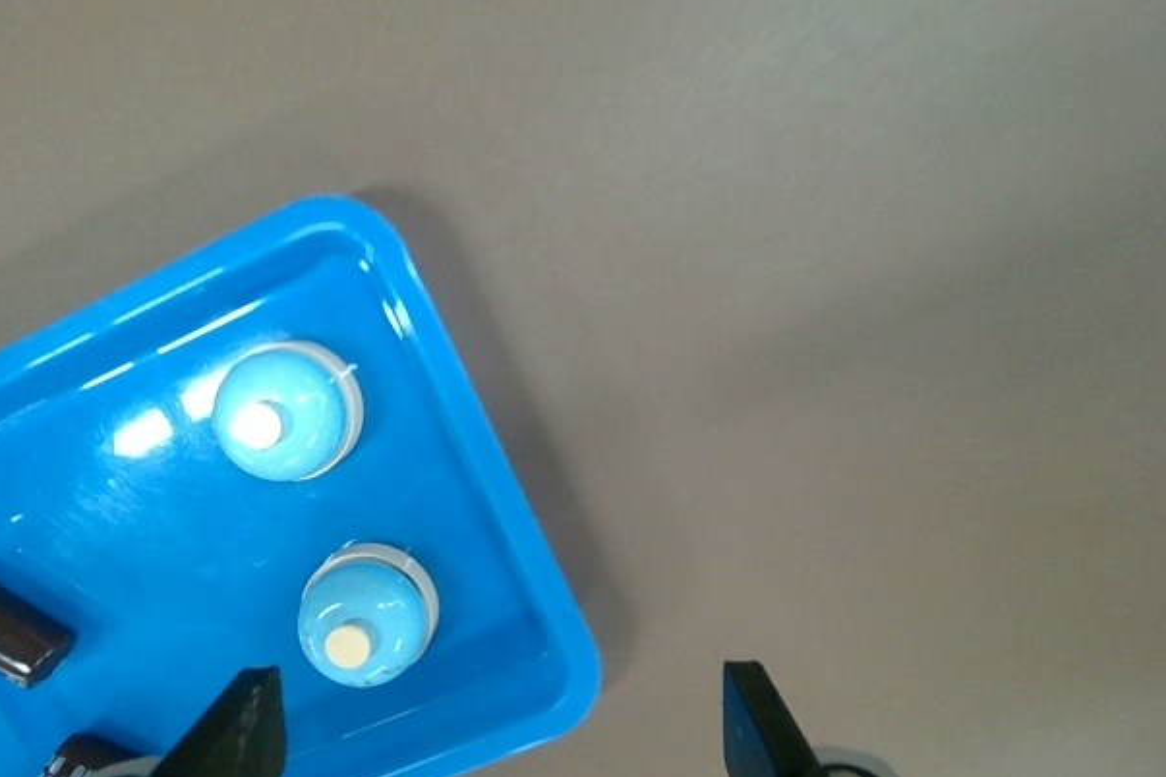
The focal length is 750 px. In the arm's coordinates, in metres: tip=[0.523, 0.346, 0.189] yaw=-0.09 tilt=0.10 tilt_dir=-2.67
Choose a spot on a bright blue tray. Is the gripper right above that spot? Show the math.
Bright blue tray: at (174, 557)
Where the gripper would land: (558, 463)
Error right in the picture ≈ -0.191 m
Error up in the picture ≈ -0.047 m
Picture right, in the arm's axes = (cos(yaw), sin(yaw)) = (cos(-0.09), sin(-0.09)) = (0.996, -0.090)
Picture up, in the arm's axes = (-sin(yaw), cos(yaw)) = (0.090, 0.996)
Move = error right × picture right + error up × picture up = -0.191 × (0.996, -0.090) + (-0.047) × (0.090, 0.996) = (-0.194, -0.030) m
New position = tip + move = (0.523, 0.346) + (-0.194, -0.030) = (0.329, 0.316) m
Distance to move = √((-0.194)² + (-0.030)²) = 0.196 m
Lined up (within 0.02 m)? 0.196 ≥ 0.02, so no
